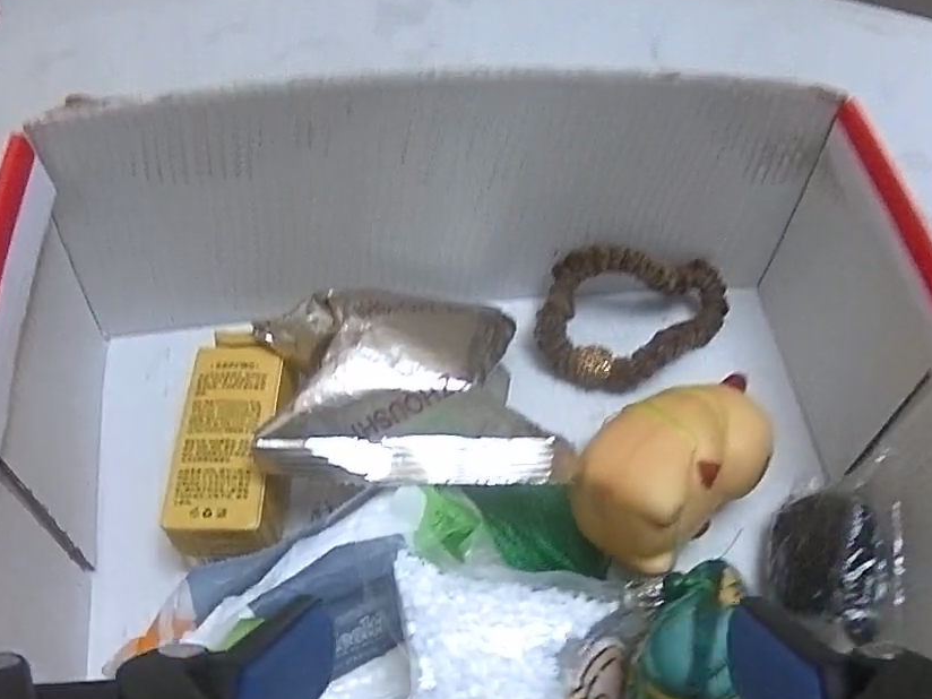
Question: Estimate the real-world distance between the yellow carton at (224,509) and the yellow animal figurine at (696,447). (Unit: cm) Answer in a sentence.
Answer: As the crow flies, the yellow carton at (224,509) to the yellow animal figurine at (696,447) is 14.3 cm.

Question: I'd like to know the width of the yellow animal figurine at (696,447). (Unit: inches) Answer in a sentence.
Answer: The yellow animal figurine at (696,447) is approximately 1.7 in in width.

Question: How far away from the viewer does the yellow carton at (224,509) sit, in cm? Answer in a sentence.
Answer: The distance between the lens and the yellow carton at (224,509) is 23.6 cm.

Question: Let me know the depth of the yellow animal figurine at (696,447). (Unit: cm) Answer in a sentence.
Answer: Looking through the camera, the yellow animal figurine at (696,447) is about 25.5 cm away.

